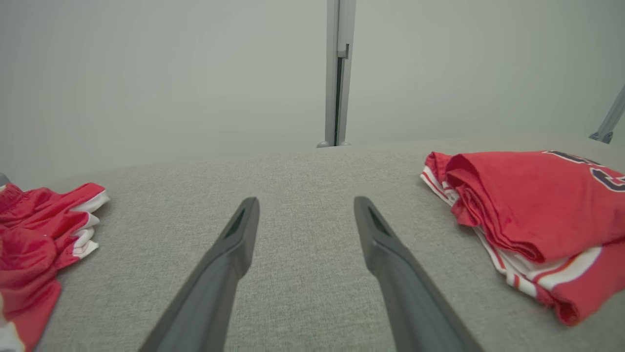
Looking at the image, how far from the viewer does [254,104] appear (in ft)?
2.168

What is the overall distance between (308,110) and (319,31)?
0.643ft

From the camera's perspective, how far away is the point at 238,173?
0.335m

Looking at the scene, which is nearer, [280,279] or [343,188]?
[280,279]

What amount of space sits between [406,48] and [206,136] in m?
0.597

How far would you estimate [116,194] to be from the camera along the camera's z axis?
0.303 metres

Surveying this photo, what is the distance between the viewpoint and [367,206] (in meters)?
0.098

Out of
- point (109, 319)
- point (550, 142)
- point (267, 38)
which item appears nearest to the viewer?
point (109, 319)

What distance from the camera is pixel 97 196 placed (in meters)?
0.254

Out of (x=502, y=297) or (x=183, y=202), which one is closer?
(x=502, y=297)

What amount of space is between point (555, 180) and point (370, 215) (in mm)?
254

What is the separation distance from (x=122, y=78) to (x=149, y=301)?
0.638 meters

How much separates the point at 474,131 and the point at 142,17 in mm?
979

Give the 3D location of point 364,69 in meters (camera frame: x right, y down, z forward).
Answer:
(0.142, -0.315, 0.636)

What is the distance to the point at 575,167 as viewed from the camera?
23.8 centimetres

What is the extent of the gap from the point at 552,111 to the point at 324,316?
1.079 m

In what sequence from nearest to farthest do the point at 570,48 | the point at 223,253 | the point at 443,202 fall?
1. the point at 223,253
2. the point at 443,202
3. the point at 570,48

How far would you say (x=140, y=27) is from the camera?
0.526 meters

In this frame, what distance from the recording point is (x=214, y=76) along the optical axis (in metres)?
0.606

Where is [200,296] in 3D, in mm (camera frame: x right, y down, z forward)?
(-28, 28, 61)

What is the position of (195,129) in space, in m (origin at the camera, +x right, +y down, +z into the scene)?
(-0.328, -0.163, 0.674)

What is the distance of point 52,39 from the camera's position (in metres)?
0.505

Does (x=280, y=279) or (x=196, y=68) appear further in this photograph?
(x=196, y=68)
